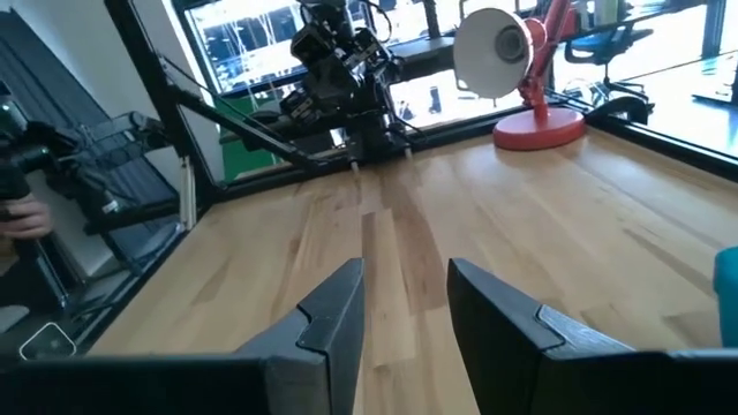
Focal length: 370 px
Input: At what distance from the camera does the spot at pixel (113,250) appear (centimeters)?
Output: 268.6
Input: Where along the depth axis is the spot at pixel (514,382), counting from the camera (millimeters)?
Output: 67
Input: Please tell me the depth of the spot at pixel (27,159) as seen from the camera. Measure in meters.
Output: 0.682
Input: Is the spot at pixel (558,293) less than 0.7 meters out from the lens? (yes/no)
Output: Yes.
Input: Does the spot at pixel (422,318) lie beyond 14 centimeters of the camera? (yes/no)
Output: Yes.
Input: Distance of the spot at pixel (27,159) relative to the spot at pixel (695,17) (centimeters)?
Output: 432.9
